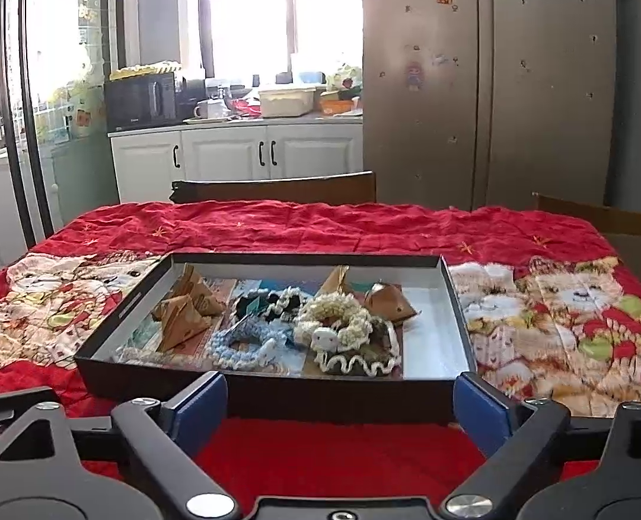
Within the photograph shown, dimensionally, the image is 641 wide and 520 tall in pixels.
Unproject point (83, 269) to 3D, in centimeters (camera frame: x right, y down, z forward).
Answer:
(-34.4, 1.2, 57.6)

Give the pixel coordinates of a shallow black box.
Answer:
(455, 288)

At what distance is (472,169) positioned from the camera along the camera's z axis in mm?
1464

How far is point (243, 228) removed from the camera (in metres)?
0.66

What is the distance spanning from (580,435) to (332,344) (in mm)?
287

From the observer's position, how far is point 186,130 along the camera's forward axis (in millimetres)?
2006

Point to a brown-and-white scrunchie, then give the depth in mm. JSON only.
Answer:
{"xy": [357, 356], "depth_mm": 341}

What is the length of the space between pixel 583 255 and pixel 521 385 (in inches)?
12.44

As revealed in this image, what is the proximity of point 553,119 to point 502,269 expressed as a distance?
112.6cm

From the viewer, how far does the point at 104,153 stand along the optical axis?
225.7cm

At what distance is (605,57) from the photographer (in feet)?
3.91

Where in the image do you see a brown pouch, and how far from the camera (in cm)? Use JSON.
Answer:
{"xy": [389, 301], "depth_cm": 40.1}

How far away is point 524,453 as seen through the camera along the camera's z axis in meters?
0.07

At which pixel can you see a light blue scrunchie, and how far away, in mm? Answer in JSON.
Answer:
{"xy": [249, 342], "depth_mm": 391}

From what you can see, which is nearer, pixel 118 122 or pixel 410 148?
pixel 410 148

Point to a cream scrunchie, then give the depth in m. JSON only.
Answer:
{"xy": [333, 315], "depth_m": 0.393}

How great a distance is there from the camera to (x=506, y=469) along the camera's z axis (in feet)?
0.20

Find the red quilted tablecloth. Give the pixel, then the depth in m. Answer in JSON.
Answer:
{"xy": [284, 224], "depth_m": 0.692}

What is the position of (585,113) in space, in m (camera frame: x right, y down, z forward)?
(0.922, -0.524, 1.290)

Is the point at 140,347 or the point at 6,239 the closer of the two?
the point at 140,347

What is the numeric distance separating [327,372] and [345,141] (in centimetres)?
164.7

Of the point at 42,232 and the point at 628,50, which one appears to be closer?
the point at 628,50

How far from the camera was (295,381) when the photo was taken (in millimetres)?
295
